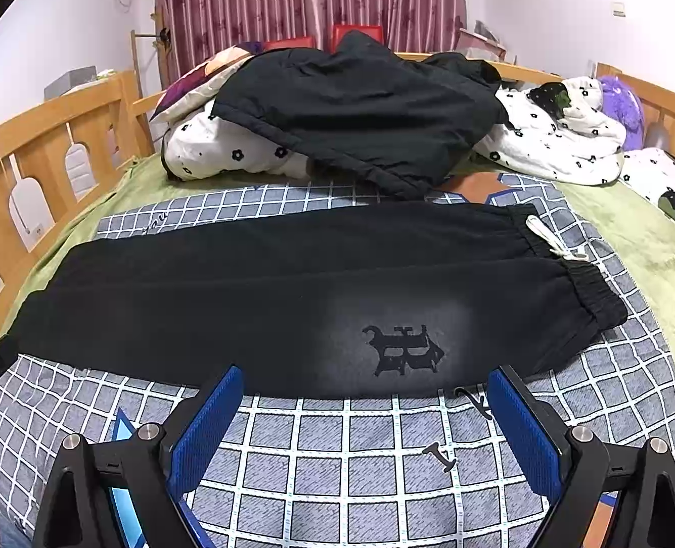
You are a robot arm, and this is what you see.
What distance is the surface at <589, 150> from the camera at? A rough figure will do. Answer in a sentence. In this image, the depth of the surface at <589, 150> is roughly 66 centimeters.
Could you estimate how far the surface at <437, 486> is from the camera? A rough figure will do. Answer in a sentence. The z-distance from the camera to the surface at <437, 486> is 19 centimeters.
What's the distance from my viewpoint to the surface at <396, 96>? A rough figure will do. Answer in a sentence. The distance from the camera to the surface at <396, 96> comes out to 48 centimeters.
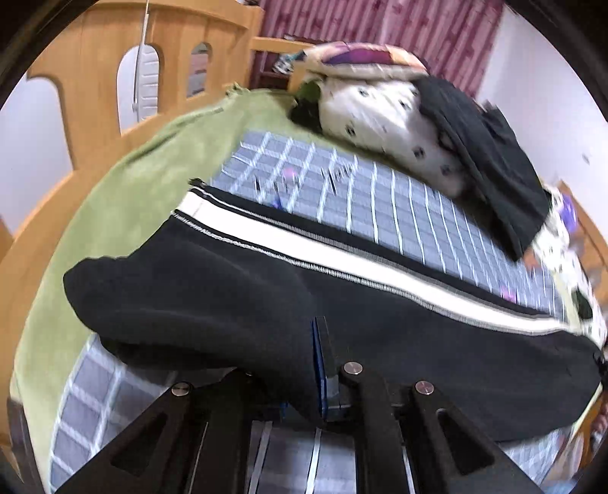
What distance is the surface at <165, 114> from the camera at? A rough figure will do. Answer in a sentence. In this image, the depth of the surface at <165, 114> is roughly 37 centimeters.
Could you estimate how far the surface at <386, 366> is from the camera? A rough figure will do. Answer in a sentence. The z-distance from the camera to the surface at <386, 366> is 15 centimeters.
What's the distance from my viewpoint to the surface at <173, 173>? A rough figure will do. Answer in a sentence. The distance from the camera to the surface at <173, 173> comes out to 31 centimeters.
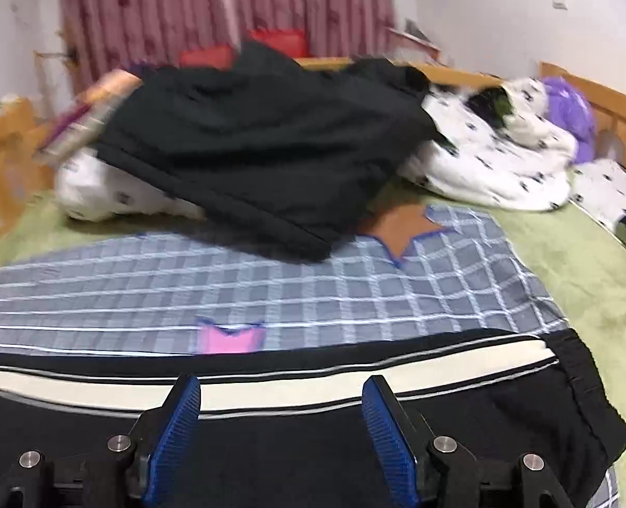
What distance is the surface at <57, 330> from the camera at? A rough figure will do. Answer in a sentence. In this image, the depth of the surface at <57, 330> is roughly 35 centimeters.
Could you estimate how far the surface at <134, 164> is from the camera? A rough figure will do. Answer in a sentence. The z-distance from the camera to the surface at <134, 164> is 44 centimeters.
What's the distance from my viewpoint to the surface at <434, 61>? A rough figure will do. Answer in a sentence. The distance from the camera to the surface at <434, 61> comes out to 167 centimeters.
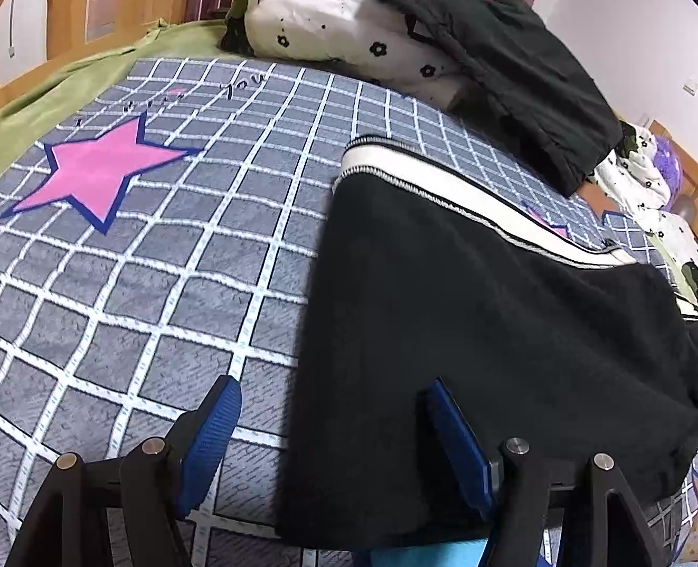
What distance is the surface at <258, 544> from the camera at? A rough figure will do. Answer in a sentence. In this image, the depth of the surface at <258, 544> is roughly 9 centimeters.
Could you estimate how far the surface at <167, 358> is from the camera? A rough figure will do. Answer in a sentence. The z-distance from the camera to the surface at <167, 358> is 13 centimeters.
What's the distance from my viewpoint to the surface at <575, 232>? A rough figure will do. Answer in a sentence. The distance from the camera to the surface at <575, 232> comes out to 36 centimeters.
